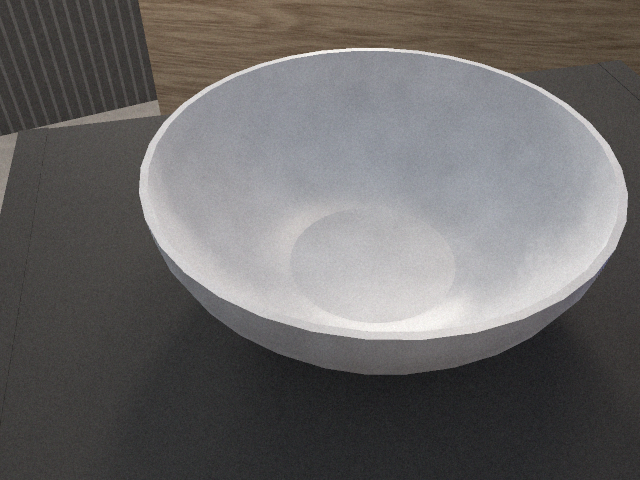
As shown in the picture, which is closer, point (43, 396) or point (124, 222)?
point (43, 396)

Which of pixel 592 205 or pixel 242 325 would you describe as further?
pixel 592 205

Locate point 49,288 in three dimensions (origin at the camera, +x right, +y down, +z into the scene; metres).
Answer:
(-0.116, 0.021, 0.284)

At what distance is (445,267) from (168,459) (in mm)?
137

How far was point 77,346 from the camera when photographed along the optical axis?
0.26 m

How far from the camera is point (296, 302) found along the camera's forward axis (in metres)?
0.27

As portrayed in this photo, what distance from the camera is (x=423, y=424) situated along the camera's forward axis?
0.23 meters

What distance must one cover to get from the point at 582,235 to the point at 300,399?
124 mm

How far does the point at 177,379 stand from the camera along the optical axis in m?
0.25

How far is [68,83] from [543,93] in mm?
2785

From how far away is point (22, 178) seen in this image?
0.34 m

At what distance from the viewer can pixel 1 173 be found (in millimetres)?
2574

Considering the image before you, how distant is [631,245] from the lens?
0.986 ft

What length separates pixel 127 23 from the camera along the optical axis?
270.9 cm

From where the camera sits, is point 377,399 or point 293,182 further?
point 293,182

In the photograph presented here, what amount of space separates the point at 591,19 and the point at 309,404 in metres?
0.72

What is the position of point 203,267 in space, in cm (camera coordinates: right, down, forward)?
(-4.5, 1.1, 25.8)
